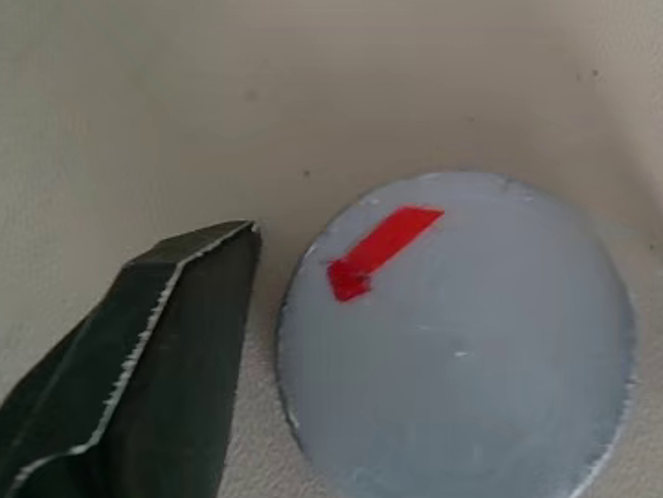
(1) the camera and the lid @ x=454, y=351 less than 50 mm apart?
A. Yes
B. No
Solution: B
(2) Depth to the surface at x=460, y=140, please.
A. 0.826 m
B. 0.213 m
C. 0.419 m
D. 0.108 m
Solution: D
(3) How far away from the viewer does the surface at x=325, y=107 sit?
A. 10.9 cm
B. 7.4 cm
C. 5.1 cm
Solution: A
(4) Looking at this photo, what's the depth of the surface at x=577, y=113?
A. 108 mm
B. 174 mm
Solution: A
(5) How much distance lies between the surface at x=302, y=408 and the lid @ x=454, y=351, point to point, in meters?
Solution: 0.020 m
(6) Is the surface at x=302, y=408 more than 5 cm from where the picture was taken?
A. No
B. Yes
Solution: B
